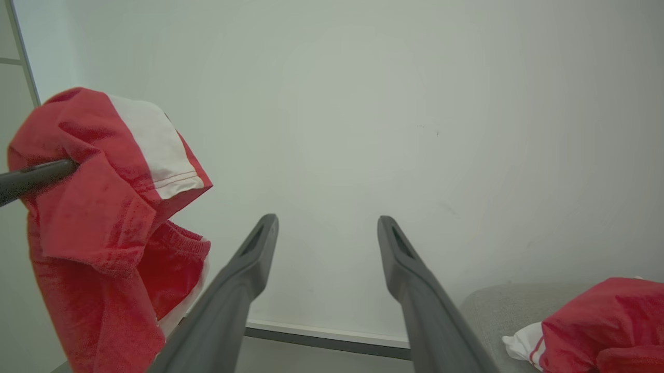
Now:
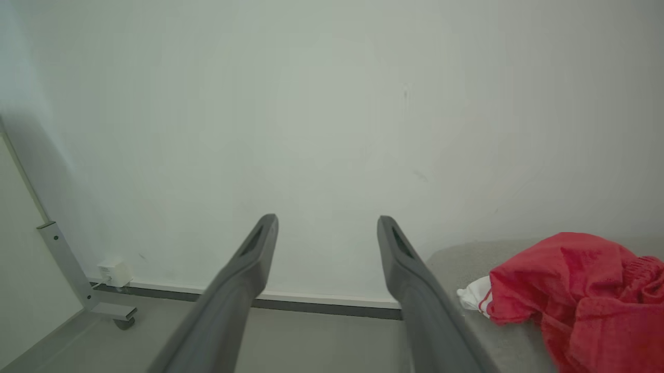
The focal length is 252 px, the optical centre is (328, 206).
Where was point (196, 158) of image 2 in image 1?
[228, 189]
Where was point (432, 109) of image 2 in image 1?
[463, 146]
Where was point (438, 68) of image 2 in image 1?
[469, 108]
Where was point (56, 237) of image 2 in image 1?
hidden
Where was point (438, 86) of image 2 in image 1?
[470, 125]
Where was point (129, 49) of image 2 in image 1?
[174, 89]
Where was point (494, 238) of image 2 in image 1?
[530, 277]
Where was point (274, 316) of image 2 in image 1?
[295, 351]
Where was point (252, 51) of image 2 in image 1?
[288, 92]
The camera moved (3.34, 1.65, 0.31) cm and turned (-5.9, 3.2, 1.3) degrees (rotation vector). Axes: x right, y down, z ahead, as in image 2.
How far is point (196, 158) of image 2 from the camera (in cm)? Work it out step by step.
Same point in image 1: (228, 189)
Lens distortion: small
With the camera's turn undone = (228, 189) rotated by (5.9, -3.2, -1.3) degrees = (209, 164)
Parallax in x = 209 - 196 = 13 px
Pixels from centre = 209 - 328 = -119 px
Depth = (focal length × move right - pixels from centre × move ahead) / parallax = (252 × 3.34 - (-119) × 0.31) / 13 = (841.68 - (-36.89)) / 13 = 878.57 / 13 = 67.6 cm
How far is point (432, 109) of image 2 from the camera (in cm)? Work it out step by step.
Same point in image 1: (463, 146)
Lens distortion: small
With the camera's turn undone = (463, 146) rotated by (5.9, -3.2, -1.3) degrees = (448, 117)
Parallax in x = 448 - 432 = 16 px
Pixels from centre = 448 - 328 = 120 px
Depth = (focal length × move right - pixels from centre × move ahead) / parallax = (252 × 3.34 - 120 × 0.31) / 16 = (841.68 - 37.2) / 16 = 804.48 / 16 = 50.3 cm
